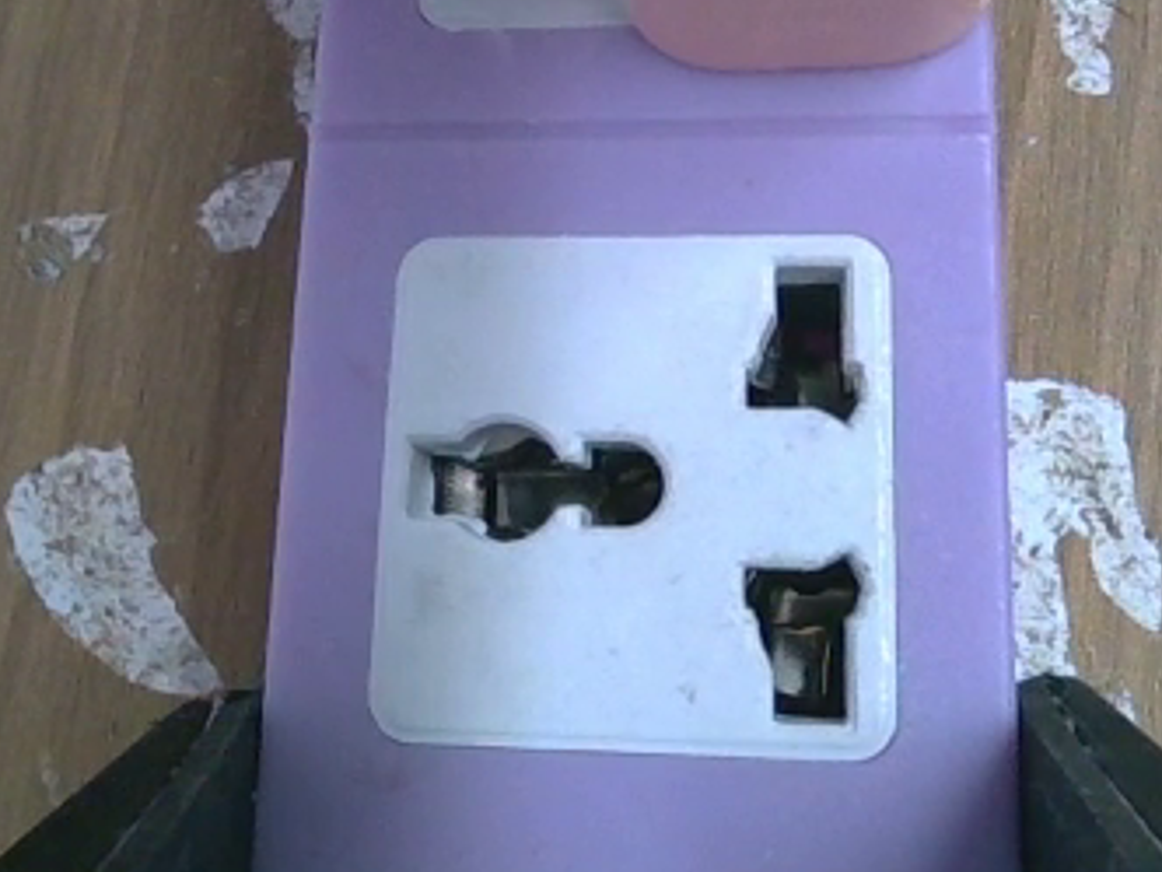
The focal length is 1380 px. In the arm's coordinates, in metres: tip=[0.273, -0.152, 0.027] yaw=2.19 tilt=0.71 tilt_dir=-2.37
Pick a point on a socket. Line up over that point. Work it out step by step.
Socket: pixel (635, 544)
Spot straight below the gripper: (635, 780)
Gap right in the picture ≈ 0.002 m
Gap up in the picture ≈ 0.016 m
Picture right, in the arm's axes = (cos(yaw), sin(yaw)) = (cos(2.19), sin(2.19)) = (-0.580, 0.814)
Picture up, in the arm's axes = (-sin(yaw), cos(yaw)) = (-0.814, -0.580)
Move = gap right · picture right + gap up · picture up = 0.002 · (-0.580, 0.814) + 0.016 · (-0.814, -0.580) = (-0.014, -0.008) m
Target = tip + move = (0.273, -0.152) + (-0.014, -0.008) = (0.259, -0.160) m
Distance to move = √((-0.014)² + (-0.008)²) = 0.016 m
Lined up before the move (within 0.02 m)? 0.016 < 0.02, so yes
